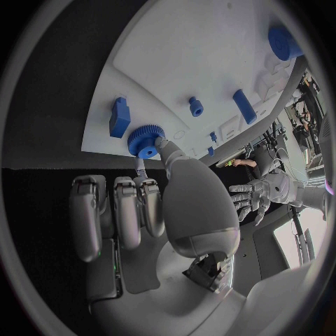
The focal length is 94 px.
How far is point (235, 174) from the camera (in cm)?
212.3
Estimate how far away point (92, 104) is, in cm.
6.3
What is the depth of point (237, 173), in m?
2.11
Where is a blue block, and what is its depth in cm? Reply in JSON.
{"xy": [119, 116], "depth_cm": 6.3}
